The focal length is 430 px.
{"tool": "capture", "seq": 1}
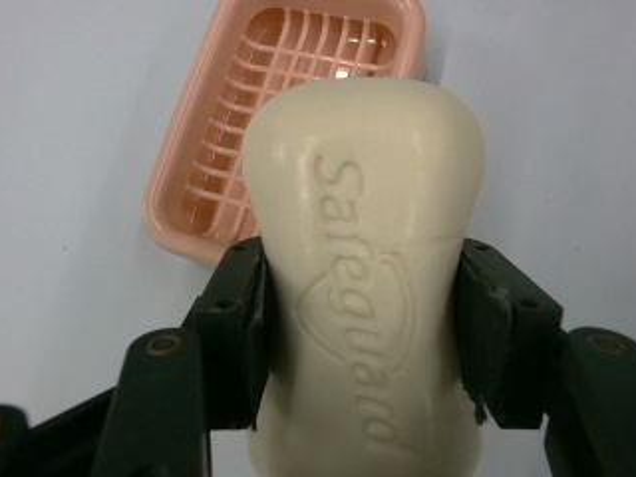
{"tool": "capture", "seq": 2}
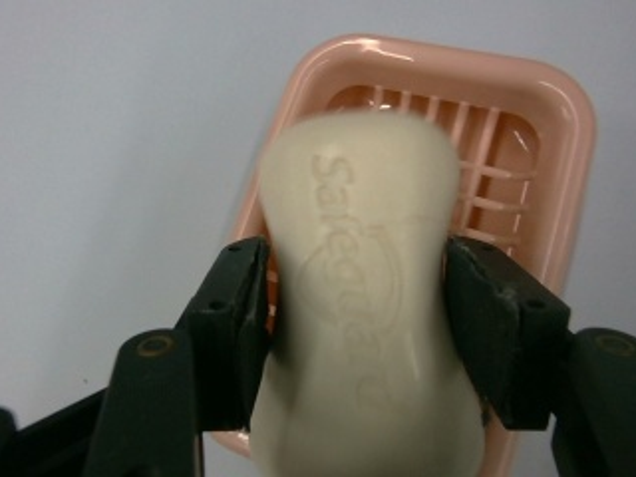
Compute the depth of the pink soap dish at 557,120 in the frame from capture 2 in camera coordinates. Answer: Roughly 109 mm
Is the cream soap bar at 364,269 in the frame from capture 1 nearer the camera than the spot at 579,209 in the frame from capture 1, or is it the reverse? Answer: The cream soap bar at 364,269 in the frame from capture 1
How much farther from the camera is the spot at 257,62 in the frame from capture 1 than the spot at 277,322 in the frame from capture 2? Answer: 99 mm
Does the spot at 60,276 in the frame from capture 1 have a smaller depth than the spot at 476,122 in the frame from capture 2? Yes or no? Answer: No
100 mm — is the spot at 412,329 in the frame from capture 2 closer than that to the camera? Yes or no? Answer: Yes
